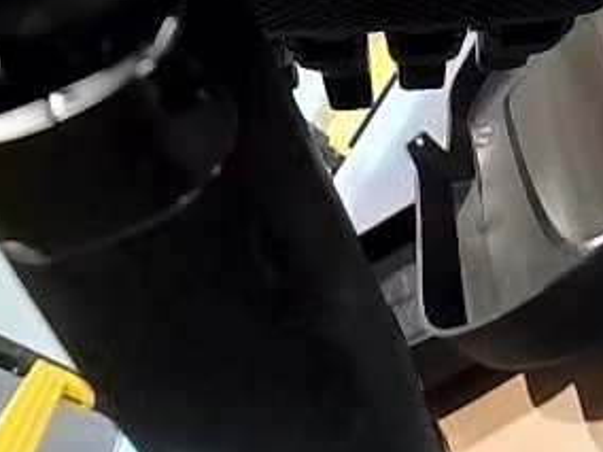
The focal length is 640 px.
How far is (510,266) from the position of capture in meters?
0.25

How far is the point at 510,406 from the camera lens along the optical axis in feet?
0.95

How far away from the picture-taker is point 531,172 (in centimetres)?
27.0

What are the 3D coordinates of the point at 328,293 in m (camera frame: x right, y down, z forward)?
(0.002, 0.006, 0.058)

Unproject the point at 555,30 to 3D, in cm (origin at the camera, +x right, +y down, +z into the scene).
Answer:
(3.8, -2.9, 9.4)

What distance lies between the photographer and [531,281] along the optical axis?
23.0 cm

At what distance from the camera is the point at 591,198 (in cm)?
22.5

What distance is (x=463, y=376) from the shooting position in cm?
33.0

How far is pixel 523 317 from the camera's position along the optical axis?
211 mm

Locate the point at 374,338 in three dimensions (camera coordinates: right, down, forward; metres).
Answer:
(0.007, 0.011, 0.062)

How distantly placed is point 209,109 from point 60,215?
0.046 feet

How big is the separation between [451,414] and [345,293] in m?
0.29

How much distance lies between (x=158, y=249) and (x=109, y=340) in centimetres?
1.1

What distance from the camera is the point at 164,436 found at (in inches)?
2.40

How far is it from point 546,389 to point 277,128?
260mm

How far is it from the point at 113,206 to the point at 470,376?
1.000 feet

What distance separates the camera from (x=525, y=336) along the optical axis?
0.22 m
